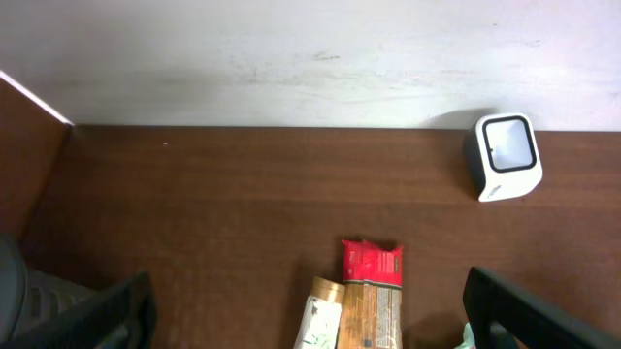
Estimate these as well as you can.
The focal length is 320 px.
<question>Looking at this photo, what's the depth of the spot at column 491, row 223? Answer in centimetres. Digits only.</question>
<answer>51.3</answer>
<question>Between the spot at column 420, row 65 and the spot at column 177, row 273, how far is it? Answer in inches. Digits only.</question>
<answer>19.3</answer>
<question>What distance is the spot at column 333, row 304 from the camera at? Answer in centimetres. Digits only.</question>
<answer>43.2</answer>
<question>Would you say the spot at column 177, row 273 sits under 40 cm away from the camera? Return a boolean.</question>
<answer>False</answer>
